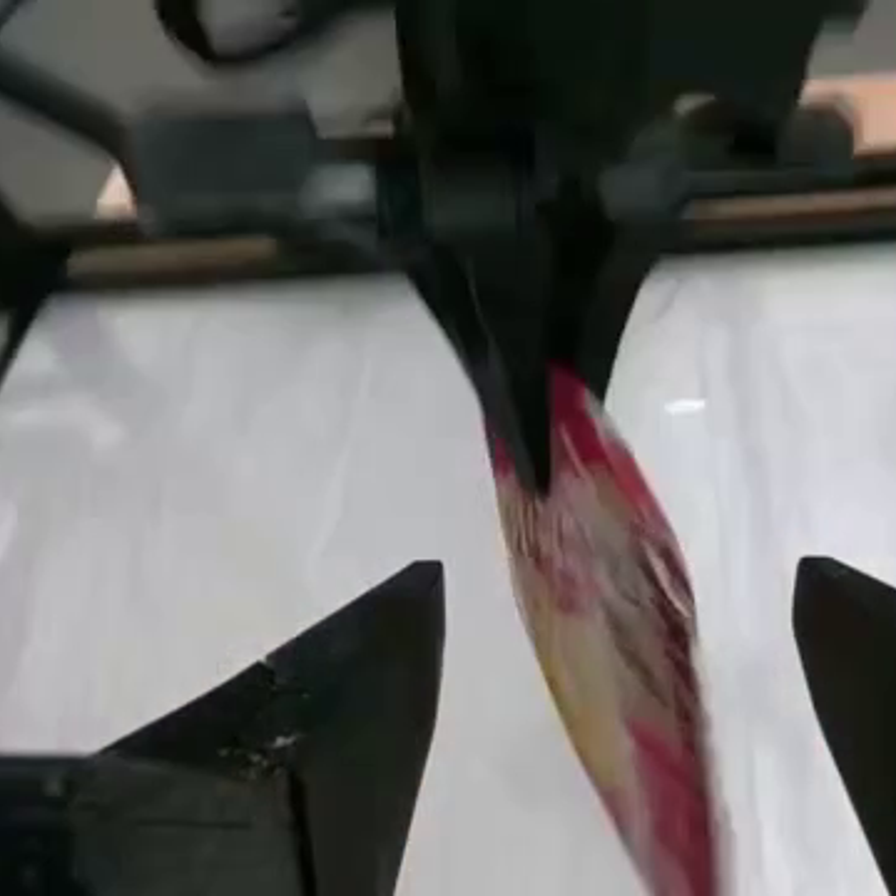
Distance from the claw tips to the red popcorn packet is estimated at 5.9 cm.
